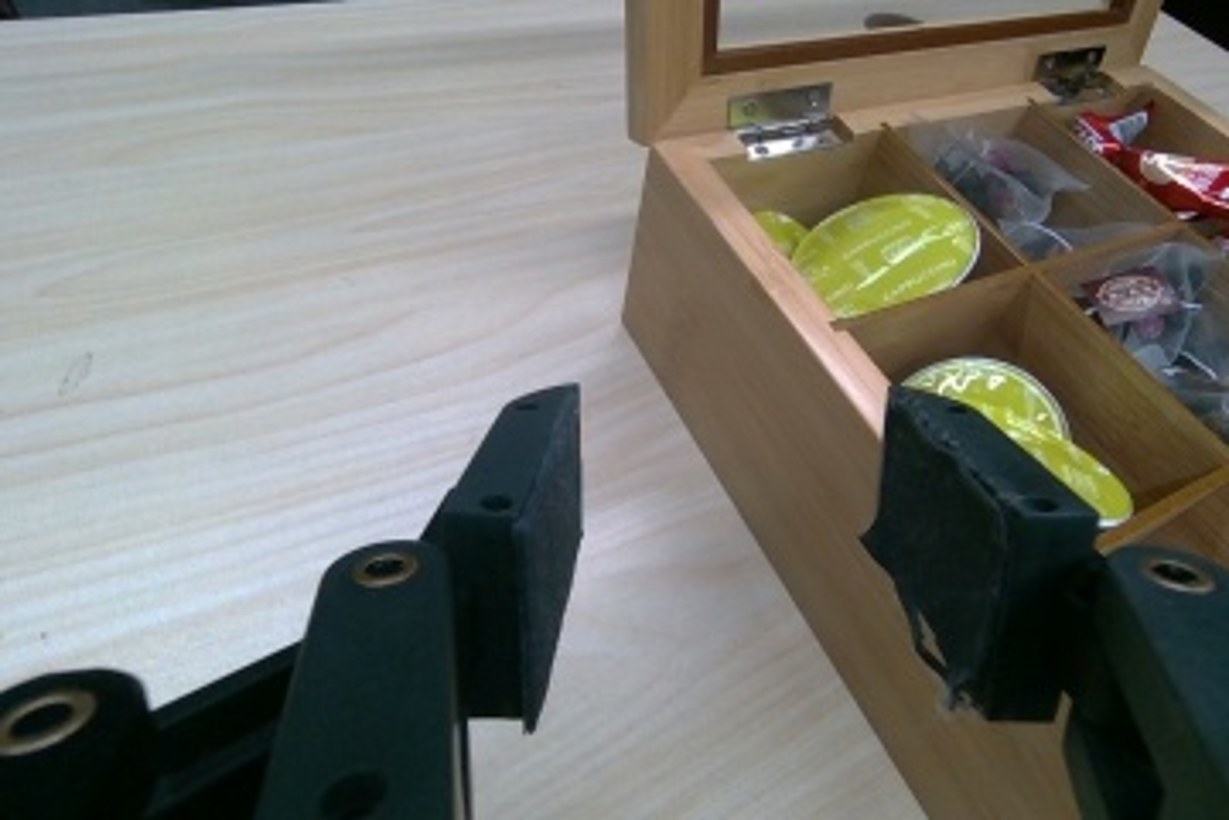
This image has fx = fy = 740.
Question: Ignore everything else; how wide is the hinge at (783,121), in mm? A rough figure will do.
Answer: Best guess: 20 mm.

